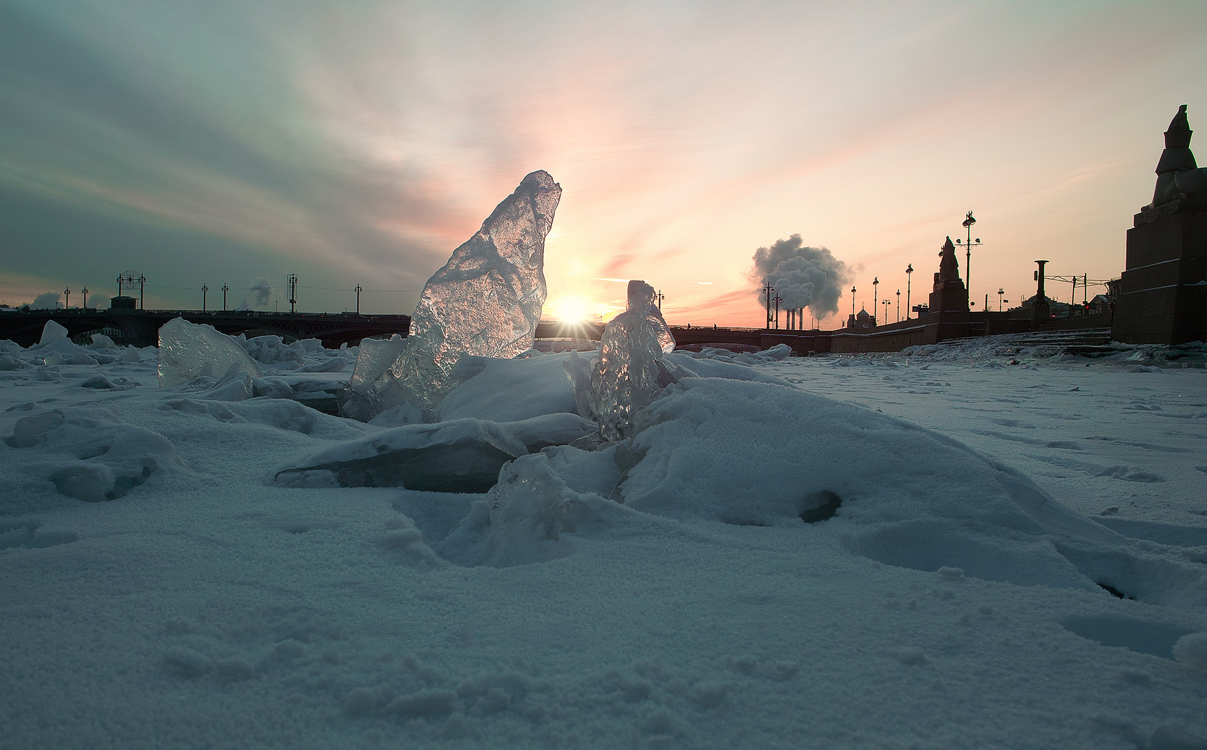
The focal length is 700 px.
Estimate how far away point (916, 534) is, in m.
1.629
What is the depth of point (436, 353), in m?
3.514
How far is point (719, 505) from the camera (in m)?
1.788
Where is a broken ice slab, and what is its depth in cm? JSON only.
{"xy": [435, 454], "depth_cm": 212.2}
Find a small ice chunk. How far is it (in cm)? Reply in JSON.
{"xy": [632, 364], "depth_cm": 236.0}
